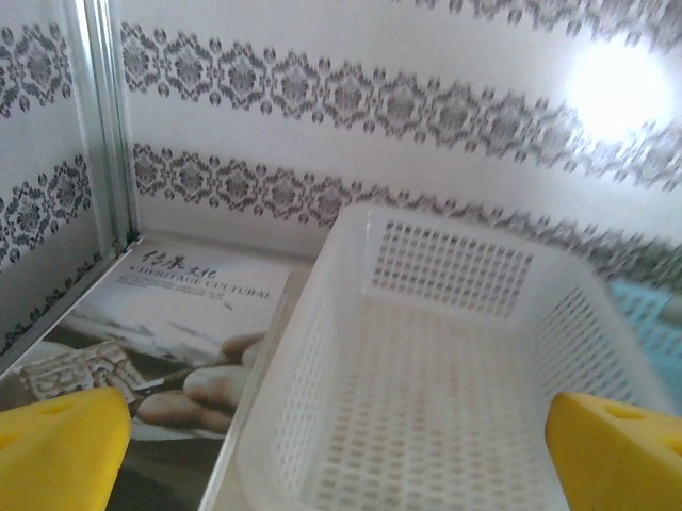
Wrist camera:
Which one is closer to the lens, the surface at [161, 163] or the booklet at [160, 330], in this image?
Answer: the booklet at [160, 330]
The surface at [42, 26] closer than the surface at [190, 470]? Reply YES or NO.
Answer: NO
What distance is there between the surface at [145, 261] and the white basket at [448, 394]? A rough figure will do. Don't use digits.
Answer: thirty-three centimetres
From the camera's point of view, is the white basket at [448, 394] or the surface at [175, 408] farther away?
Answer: the white basket at [448, 394]
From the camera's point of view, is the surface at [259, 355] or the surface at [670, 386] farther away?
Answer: the surface at [670, 386]
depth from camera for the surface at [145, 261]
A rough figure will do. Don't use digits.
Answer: forty-three centimetres
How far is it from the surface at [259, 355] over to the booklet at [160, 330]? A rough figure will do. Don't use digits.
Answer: nine centimetres
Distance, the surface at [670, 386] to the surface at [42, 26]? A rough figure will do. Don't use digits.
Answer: seventy-three centimetres
